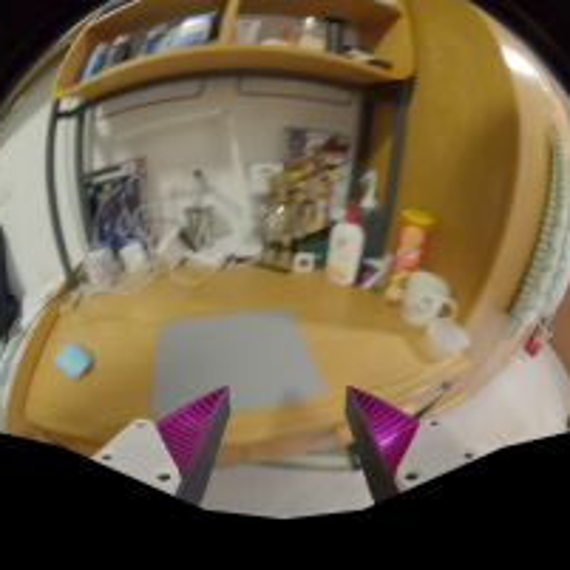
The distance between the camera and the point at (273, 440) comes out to 29.1 centimetres.
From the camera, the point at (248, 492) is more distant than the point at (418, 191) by 21.5 centimetres.
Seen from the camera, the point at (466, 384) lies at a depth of 76.6 centimetres.
